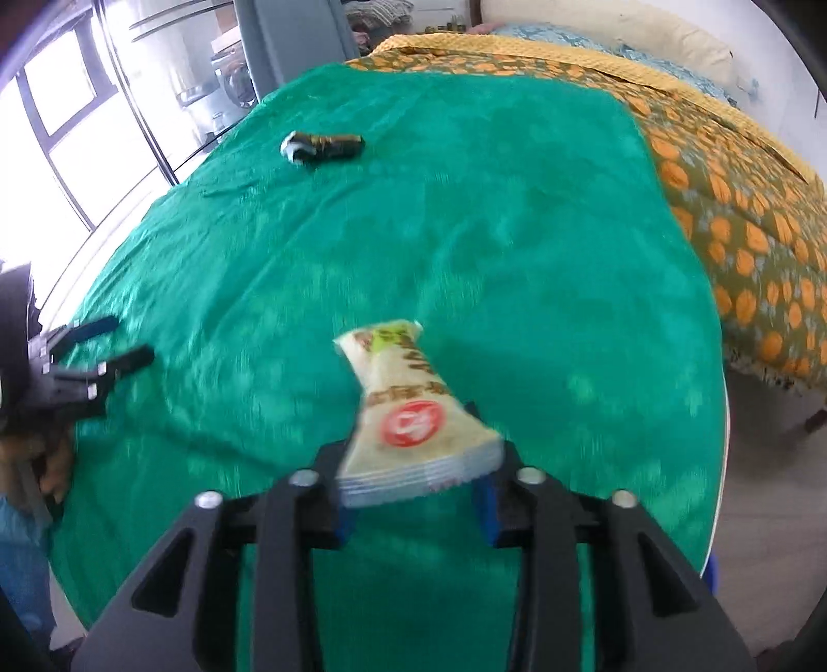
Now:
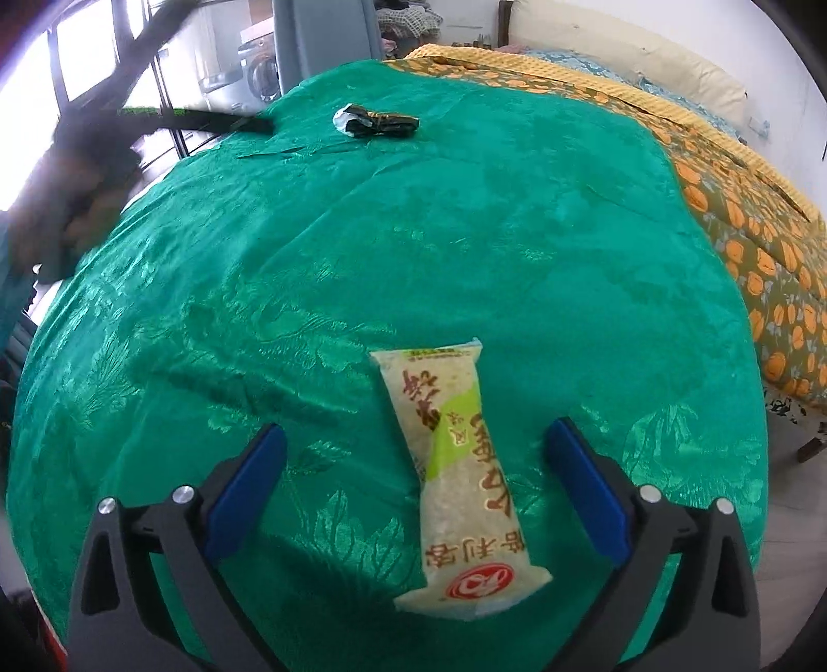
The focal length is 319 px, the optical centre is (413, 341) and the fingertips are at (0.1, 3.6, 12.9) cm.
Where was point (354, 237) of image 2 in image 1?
[293, 288]
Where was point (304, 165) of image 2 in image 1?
[257, 204]
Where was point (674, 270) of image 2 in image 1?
[630, 278]
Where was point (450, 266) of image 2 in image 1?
[374, 312]
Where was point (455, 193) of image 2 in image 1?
[392, 221]
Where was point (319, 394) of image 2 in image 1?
[263, 450]
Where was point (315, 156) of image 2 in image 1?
[268, 191]
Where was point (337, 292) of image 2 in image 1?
[275, 349]
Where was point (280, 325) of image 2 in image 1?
[232, 385]
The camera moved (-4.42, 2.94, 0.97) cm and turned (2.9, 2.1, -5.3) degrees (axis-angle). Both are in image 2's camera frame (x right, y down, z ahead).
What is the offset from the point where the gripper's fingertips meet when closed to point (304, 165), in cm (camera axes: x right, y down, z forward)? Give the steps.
Match in image 1: (257, 204)
Lens distortion: too large to triangulate
Estimated depth ≈ 24.7 cm
Right of the camera ≈ -10.0 cm
Down from the camera ≈ -16.1 cm
From the fingertips = (right, down, depth) - fingertips = (-10.0, -16.1, 24.7) - (0.1, 3.6, 12.9) = (-10.1, -19.7, 11.8) cm
Would the fingertips close on that exact spot? no
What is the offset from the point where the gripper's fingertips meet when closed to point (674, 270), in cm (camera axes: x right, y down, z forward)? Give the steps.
Match in image 1: (630, 278)
Lens distortion: too large to triangulate
Estimated depth ≈ 15.7 cm
Right of the camera ≈ 17.6 cm
Down from the camera ≈ -4.8 cm
From the fingertips = (right, down, depth) - fingertips = (17.6, -4.8, 15.7) - (0.1, 3.6, 12.9) = (17.5, -8.4, 2.8) cm
Would the fingertips close on that exact spot? no
